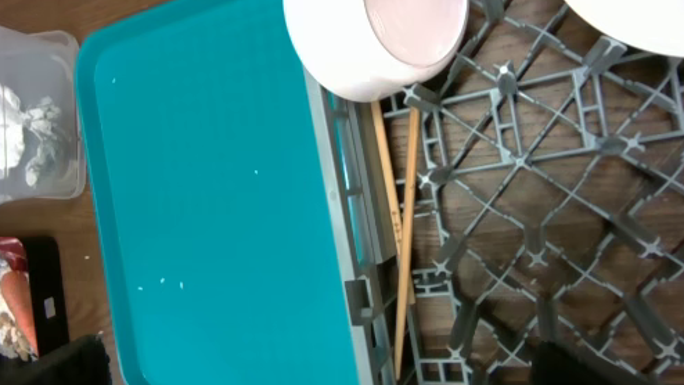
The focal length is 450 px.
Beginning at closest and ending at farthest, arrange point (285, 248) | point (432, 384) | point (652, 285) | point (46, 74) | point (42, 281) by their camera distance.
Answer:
point (652, 285)
point (432, 384)
point (285, 248)
point (46, 74)
point (42, 281)

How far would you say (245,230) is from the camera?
1.384ft

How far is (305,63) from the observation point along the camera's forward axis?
26.6 centimetres

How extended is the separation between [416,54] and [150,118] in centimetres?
31.4

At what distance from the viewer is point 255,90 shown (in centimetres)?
40.7

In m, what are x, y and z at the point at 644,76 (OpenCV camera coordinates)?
(0.191, -0.073, 0.292)

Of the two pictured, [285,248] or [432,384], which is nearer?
[432,384]

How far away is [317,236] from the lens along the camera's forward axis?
393mm

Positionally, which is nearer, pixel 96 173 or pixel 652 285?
pixel 652 285

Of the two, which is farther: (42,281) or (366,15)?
(42,281)

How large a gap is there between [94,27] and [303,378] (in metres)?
0.431

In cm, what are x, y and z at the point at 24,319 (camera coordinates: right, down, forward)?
(-38.8, 15.5, 52.5)

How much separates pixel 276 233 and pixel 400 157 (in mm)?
136

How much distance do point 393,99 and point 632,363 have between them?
24.5cm

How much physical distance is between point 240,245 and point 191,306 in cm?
9.3

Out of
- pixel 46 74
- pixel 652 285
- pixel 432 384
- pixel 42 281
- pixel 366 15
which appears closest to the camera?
pixel 366 15

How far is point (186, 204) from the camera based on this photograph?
0.447 meters

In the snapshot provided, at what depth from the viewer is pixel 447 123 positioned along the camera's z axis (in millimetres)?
341

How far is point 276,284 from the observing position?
41.4 centimetres

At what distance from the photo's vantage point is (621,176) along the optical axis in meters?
0.305

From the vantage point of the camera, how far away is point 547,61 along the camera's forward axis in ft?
1.032

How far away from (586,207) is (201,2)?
36.7 centimetres

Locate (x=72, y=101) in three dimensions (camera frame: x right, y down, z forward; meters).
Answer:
(-0.297, -0.100, 0.479)
